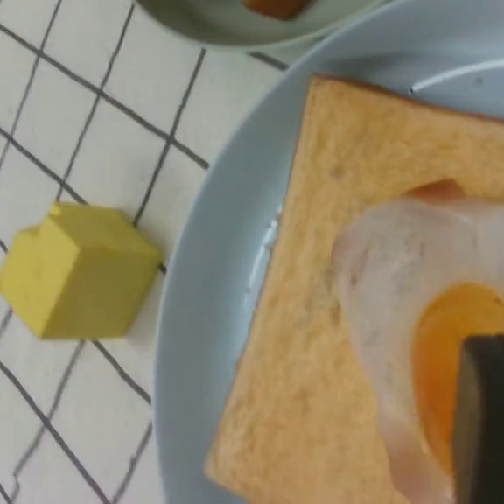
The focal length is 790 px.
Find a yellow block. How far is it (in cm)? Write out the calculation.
Location: (80, 266)
Endpoints: (12, 244), (142, 303)
Size in pixels = √((142 − 12)² + (303 − 244)²) = 143 px
Physical size ≈ 4.8 cm
Distance from the camera = focal length × physical size / size in pixels = 790 × 4.8 / 143 = 26.5 cm
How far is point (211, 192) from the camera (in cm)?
23.4
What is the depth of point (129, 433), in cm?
27.0
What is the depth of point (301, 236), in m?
0.21
